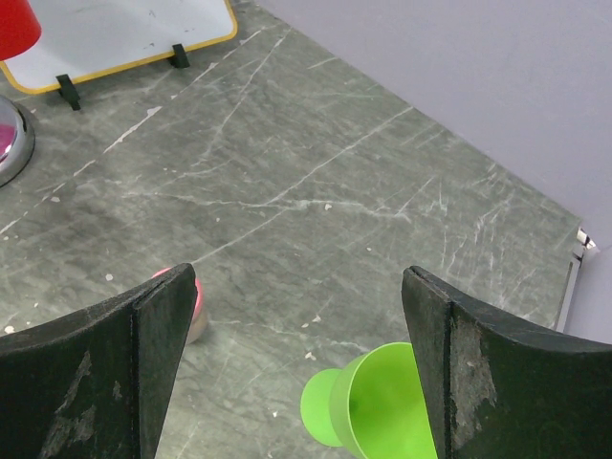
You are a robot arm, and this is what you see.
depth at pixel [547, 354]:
2.4 inches
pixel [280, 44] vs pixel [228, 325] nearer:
pixel [228, 325]
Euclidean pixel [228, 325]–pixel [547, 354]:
14.7 inches
